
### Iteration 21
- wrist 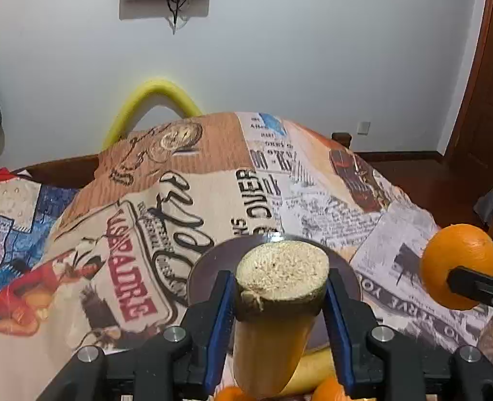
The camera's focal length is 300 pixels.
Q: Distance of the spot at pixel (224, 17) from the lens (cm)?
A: 119.9 cm
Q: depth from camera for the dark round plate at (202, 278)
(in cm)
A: 32.7 cm
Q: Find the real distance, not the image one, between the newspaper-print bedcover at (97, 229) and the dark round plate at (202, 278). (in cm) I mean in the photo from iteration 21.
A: 22.9 cm

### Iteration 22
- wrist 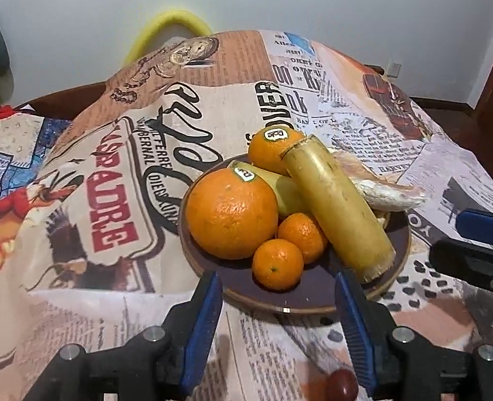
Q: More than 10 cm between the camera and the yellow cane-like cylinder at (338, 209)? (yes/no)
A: yes
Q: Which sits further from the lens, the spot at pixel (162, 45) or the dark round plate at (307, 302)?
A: the spot at pixel (162, 45)
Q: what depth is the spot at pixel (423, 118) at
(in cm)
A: 49.4 cm
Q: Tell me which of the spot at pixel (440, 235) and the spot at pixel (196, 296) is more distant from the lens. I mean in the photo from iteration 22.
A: the spot at pixel (440, 235)
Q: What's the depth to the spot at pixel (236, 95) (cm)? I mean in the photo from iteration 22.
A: 41.2 cm
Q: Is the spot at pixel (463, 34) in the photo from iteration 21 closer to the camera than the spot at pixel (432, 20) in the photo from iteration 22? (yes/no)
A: no
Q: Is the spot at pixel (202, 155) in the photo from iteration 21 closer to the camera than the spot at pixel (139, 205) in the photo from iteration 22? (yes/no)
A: no
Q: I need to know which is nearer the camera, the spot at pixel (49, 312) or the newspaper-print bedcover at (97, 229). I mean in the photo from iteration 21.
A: the spot at pixel (49, 312)
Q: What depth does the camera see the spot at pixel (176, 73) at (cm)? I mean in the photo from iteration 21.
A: 130.4 cm
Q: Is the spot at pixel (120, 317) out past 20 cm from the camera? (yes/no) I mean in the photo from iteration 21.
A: yes
